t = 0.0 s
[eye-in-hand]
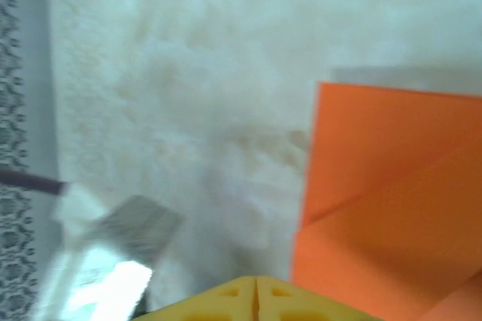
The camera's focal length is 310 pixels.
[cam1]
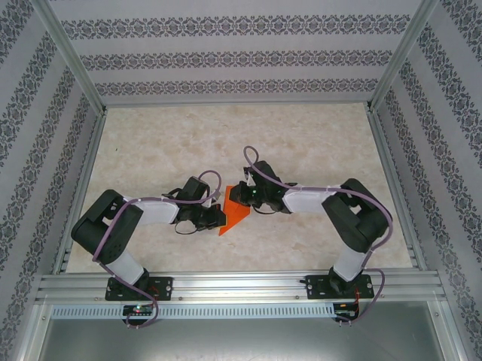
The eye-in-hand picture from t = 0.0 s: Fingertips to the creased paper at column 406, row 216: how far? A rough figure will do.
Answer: 54 mm
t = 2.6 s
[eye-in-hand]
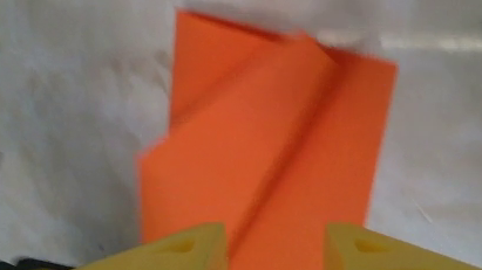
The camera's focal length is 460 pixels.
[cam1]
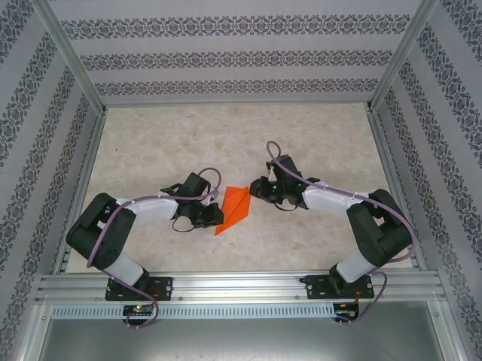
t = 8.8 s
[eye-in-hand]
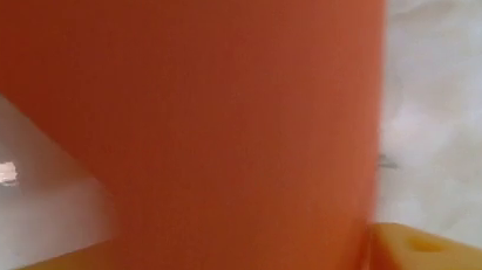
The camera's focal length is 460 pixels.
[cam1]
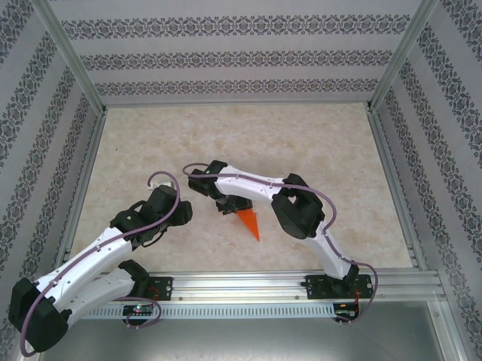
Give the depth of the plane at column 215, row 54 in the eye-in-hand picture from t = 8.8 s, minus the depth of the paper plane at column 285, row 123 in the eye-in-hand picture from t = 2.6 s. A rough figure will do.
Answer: -52 mm
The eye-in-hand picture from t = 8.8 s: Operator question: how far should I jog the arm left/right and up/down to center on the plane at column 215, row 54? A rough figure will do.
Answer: 14 mm left and 31 mm up
